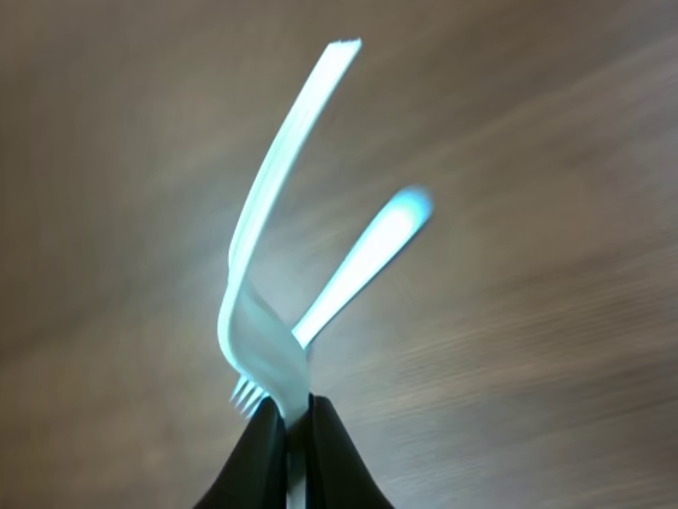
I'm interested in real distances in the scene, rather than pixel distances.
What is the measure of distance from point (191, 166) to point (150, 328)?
0.368 ft

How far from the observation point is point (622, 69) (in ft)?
0.779

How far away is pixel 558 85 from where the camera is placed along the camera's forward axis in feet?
0.801

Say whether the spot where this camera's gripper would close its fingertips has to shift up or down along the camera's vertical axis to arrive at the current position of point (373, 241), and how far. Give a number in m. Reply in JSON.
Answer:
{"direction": "up", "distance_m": 0.042}

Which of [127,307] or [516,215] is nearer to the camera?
[516,215]

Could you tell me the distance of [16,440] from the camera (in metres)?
0.327

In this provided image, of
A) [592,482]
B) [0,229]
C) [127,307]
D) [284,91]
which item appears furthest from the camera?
[0,229]

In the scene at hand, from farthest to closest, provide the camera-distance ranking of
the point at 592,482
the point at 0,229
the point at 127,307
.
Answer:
the point at 0,229 → the point at 127,307 → the point at 592,482

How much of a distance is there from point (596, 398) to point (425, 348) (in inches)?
3.38

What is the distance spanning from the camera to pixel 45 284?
32.1 centimetres

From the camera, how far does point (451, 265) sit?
256 millimetres

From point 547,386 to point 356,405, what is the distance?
0.332 feet

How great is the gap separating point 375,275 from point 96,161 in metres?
0.212

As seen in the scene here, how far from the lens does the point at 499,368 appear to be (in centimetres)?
25.0

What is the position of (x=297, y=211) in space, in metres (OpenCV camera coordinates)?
(-0.026, -0.026, 0.276)

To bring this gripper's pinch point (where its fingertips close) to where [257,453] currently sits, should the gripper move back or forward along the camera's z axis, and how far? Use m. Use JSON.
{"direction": "back", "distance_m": 0.027}

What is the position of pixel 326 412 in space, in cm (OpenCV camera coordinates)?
(-0.2, 2.9, 8.3)

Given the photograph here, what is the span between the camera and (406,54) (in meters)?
0.262

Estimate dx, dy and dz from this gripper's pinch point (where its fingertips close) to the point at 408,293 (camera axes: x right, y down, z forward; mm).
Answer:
(47, -12, 166)

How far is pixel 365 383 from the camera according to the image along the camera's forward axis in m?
0.266

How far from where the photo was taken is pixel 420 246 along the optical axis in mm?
259

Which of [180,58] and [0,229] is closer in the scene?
[180,58]

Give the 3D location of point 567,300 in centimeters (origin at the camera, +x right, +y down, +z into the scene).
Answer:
(11.6, 2.3, 24.3)

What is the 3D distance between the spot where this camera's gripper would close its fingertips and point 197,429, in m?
0.228

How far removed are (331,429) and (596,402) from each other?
213 millimetres

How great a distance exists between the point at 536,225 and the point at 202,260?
196 millimetres

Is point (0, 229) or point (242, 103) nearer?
point (242, 103)
